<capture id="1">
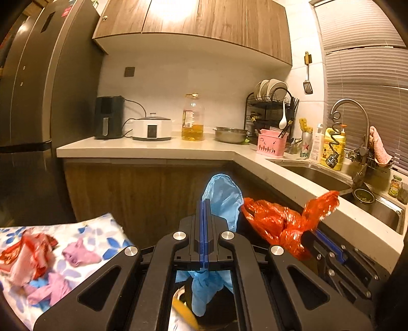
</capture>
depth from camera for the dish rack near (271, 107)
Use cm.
114 cm
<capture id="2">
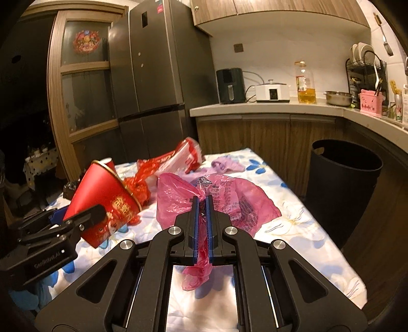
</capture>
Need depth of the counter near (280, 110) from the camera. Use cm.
75 cm
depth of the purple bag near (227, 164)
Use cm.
44 cm
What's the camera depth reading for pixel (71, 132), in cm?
90 cm
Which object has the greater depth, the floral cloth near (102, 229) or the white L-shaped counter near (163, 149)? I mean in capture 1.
The white L-shaped counter
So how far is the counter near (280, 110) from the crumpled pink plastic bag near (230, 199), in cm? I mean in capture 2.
82 cm
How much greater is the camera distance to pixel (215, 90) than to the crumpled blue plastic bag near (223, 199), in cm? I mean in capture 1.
109 cm
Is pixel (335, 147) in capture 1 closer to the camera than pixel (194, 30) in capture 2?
Yep
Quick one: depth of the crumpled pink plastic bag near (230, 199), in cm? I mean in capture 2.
13 cm
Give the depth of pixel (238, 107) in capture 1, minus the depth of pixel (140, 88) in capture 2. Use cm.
37 cm
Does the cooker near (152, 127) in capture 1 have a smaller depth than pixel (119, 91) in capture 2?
Yep
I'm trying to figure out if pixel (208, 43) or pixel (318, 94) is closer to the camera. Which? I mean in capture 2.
Pixel (318, 94)
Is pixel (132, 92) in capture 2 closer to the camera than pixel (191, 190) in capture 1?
Nope
